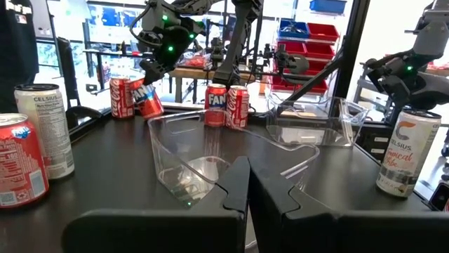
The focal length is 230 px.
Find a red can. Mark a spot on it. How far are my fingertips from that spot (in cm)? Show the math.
Where the fingertips would meet: at (247, 169), depth ≈ 11.0 cm
Red can: at (24, 181), depth ≈ 31.0 cm
Ahead = object depth − fingertip depth = 31.0 − 11.0 = 20.0 cm
Right of the fingertips ≈ -29.0 cm
Down from the fingertips ≈ 5.3 cm
Straight-line distance = √(ahead² + right² + down²) = √(20.0² + (-29.0)² + 5.3²) = 35.6 cm
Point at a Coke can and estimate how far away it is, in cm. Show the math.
Position in the image: (122, 104)
Opposite edges: (120, 78), (123, 118)
Size in pixels = √((123 − 120)² + (118 − 78)²) = 40 px
Actual size ≈ 12.4 cm
Distance = focal length × actual size ÷ size in pixels = 230 × 12.4 ÷ 40 = 71.3 cm
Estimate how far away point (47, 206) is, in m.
0.335
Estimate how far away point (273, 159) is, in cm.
52.9
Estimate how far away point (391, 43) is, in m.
3.493
